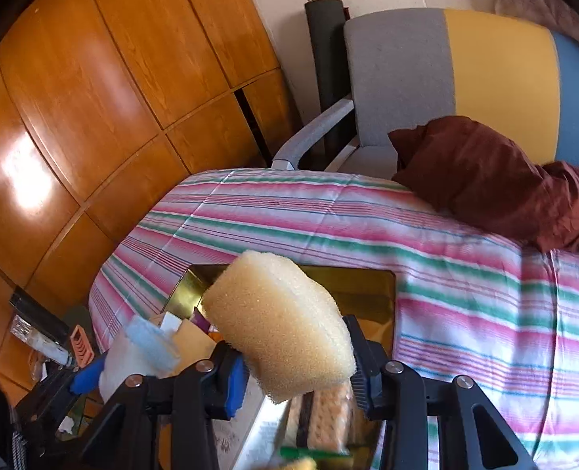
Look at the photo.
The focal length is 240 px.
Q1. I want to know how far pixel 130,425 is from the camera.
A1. About 4.2 cm

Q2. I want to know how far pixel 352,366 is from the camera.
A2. About 7.4 cm

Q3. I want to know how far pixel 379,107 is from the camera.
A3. About 66.3 cm

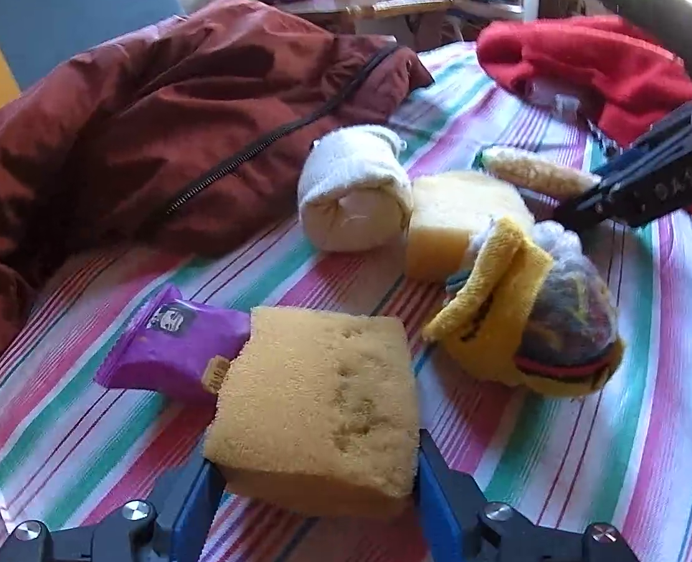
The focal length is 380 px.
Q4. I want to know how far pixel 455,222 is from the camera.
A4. About 15.2 cm

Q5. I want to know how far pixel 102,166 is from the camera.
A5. About 19.0 cm

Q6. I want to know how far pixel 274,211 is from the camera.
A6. About 21.5 cm

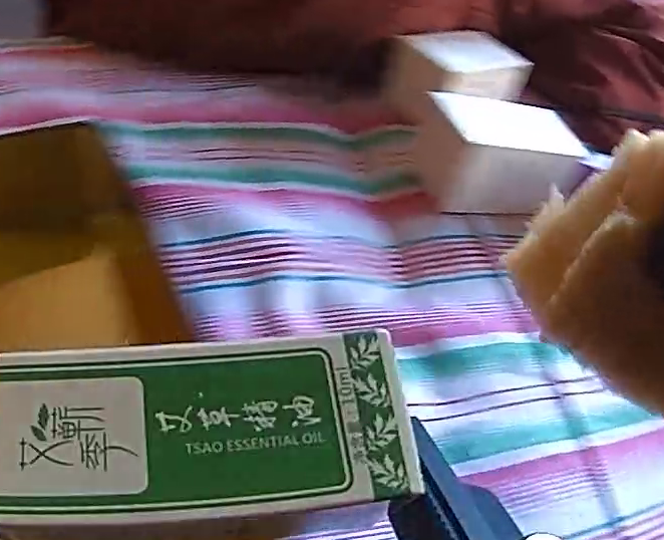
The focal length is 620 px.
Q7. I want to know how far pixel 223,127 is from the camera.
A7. About 38.1 cm

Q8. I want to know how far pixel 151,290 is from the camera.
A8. About 23.6 cm

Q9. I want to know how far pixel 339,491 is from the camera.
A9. About 8.7 cm

